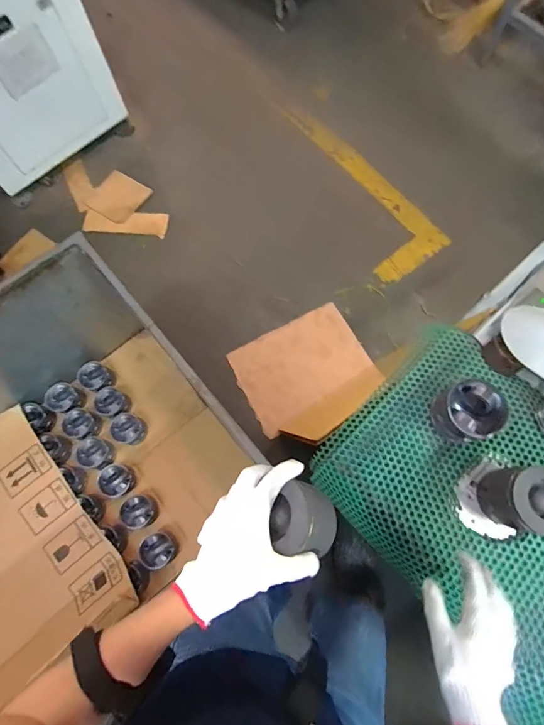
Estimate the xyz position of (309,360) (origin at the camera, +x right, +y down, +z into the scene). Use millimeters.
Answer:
(149, -9, 1500)

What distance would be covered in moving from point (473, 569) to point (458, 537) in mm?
124

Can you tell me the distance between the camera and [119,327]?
127.0 cm

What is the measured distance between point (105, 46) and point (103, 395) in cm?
218.4

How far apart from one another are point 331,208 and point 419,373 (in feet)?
5.054

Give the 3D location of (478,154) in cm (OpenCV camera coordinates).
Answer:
(108.5, -109.2, 198.3)

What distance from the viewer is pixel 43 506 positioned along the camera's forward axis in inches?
41.49

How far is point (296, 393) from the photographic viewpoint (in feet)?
4.795

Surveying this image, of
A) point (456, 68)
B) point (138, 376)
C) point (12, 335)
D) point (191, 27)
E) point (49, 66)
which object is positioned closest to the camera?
point (12, 335)

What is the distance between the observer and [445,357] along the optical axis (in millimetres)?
668

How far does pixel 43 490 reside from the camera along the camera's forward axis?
106.8 cm

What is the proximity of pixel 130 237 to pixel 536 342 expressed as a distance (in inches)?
66.05

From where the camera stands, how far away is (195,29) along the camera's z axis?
1696mm

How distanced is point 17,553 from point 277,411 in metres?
0.888

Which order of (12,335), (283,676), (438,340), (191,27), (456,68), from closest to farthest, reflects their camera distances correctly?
(283,676) → (438,340) → (12,335) → (191,27) → (456,68)

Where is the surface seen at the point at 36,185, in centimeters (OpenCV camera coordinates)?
(-109.2, -81.9, 174.6)

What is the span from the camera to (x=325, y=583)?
128.4 cm

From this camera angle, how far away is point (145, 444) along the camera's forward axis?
47.78 inches

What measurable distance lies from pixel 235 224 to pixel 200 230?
0.183 meters

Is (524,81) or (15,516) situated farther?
(524,81)

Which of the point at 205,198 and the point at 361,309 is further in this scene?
the point at 205,198

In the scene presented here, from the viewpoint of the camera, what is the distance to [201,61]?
1.750m
